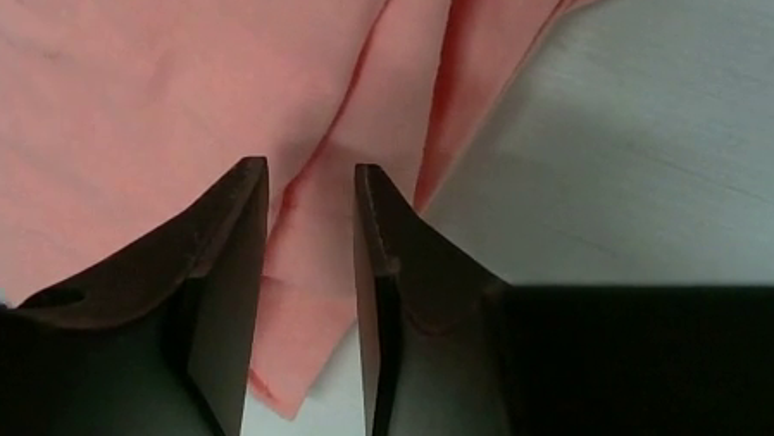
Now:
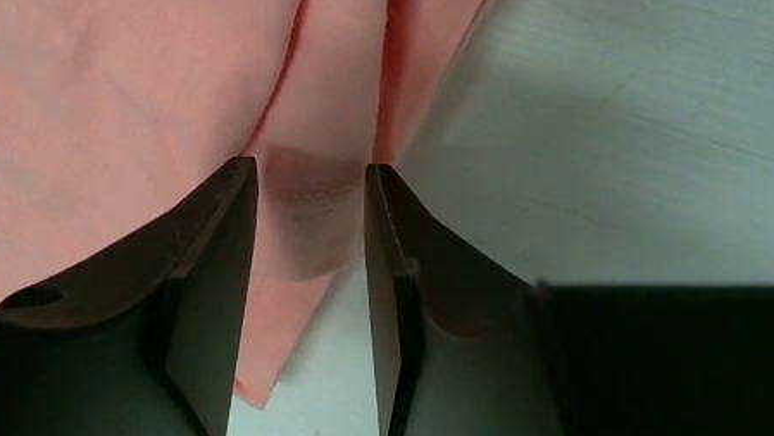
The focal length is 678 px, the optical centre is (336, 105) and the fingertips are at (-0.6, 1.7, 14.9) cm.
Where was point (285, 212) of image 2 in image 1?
[336, 232]
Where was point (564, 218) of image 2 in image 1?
[587, 248]
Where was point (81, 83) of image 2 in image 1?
[154, 105]
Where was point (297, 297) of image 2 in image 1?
[332, 314]
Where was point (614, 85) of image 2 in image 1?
[638, 130]
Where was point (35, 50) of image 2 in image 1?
[114, 74]
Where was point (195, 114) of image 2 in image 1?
[259, 138]
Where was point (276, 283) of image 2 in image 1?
[314, 299]
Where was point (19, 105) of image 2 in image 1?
[93, 123]
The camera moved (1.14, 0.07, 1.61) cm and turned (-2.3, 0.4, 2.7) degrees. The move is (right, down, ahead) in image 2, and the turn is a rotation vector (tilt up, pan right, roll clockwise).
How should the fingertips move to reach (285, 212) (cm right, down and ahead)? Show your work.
Match in image 1: (336, 232)
Lens distortion: small
Corrected for the turn = (336, 232) rotated by (2.3, -0.4, -2.7) degrees = (337, 204)
Disparity in x = 337 - 285 = 52 px
Pixels from centre = 337 - 336 = 1 px
Depth = (focal length * move right - pixels from centre * move ahead) / disparity = (678 * 1.14 - 1 * 1.61) / 52 = (772.92 - 1.61) / 52 = 771.31 / 52 = 14.8 cm
Right of the camera = (x - centre x) * depth / focal length = (285 - 336) * 14.8 / 678 = -1.1 cm
Down from the camera = (y - centre y) * depth / focal length = (212 - 105) * 14.8 / 678 = 2.3 cm
From the fingertips = (right, down, depth) - fingertips = (-1.1, 2.3, 14.8) - (-0.6, 1.7, 14.9) = (-0.5, 0.6, -0.1) cm
Between the fingers? yes
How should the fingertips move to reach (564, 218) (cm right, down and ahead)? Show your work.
Match in image 1: (587, 248)
Lens distortion: small
Corrected for the turn = (587, 248) rotated by (2.3, -0.4, -2.7) degrees = (586, 208)
Disparity in x = 586 - 564 = 22 px
Pixels from centre = 586 - 336 = 250 px
Depth = (focal length * move right - pixels from centre * move ahead) / disparity = (678 * 1.14 - 250 * 1.61) / 22 = (772.92 - 402.5) / 22 = 370.42 / 22 = 16.8 cm
Right of the camera = (x - centre x) * depth / focal length = (564 - 336) * 16.8 / 678 = 5.6 cm
Down from the camera = (y - centre y) * depth / focal length = (218 - 105) * 16.8 / 678 = 2.8 cm
From the fingertips = (right, down, depth) - fingertips = (5.6, 2.8, 16.8) - (-0.6, 1.7, 14.9) = (6.2, 1.1, 1.9) cm
Between the fingers? no
